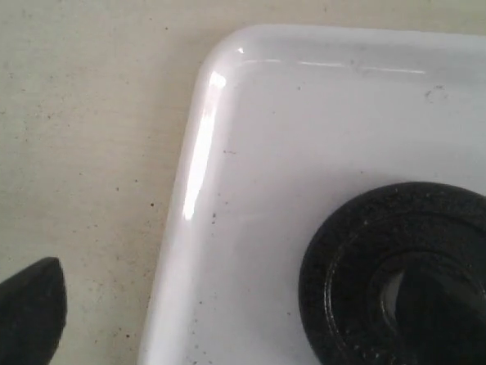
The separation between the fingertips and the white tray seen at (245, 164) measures 8 centimetres.
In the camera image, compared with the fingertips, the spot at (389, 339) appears lower.
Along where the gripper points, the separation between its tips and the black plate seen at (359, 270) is 3 centimetres.
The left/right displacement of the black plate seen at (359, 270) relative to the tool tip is 5 centimetres right.
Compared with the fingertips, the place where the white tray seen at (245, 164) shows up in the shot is higher.
